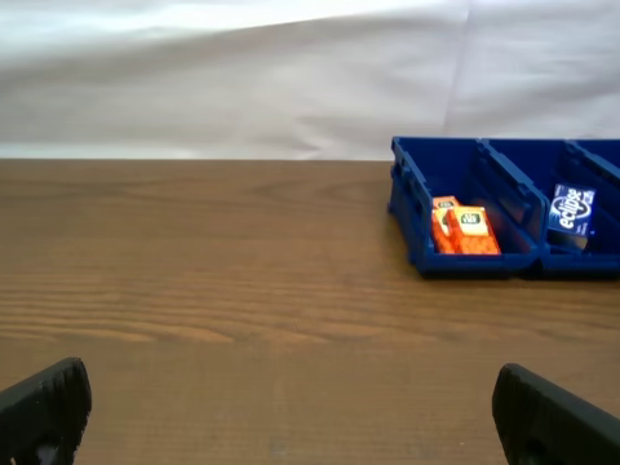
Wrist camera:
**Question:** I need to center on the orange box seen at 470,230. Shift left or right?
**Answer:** In the photo, the orange box seen at 470,230 is found to the right of the gripper.

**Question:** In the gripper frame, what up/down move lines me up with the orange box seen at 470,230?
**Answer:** For the arm to point straight at the orange box seen at 470,230, its up/down shift in the end effector's frame is 9.5 cm down.

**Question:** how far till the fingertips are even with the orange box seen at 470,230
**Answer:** The fingertips would draw level with the orange box seen at 470,230 after a forward move of 28.4 cm.

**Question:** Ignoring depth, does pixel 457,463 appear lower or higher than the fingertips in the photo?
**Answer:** Pixel 457,463 is lower in the photo.

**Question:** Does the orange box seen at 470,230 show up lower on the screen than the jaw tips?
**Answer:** No.

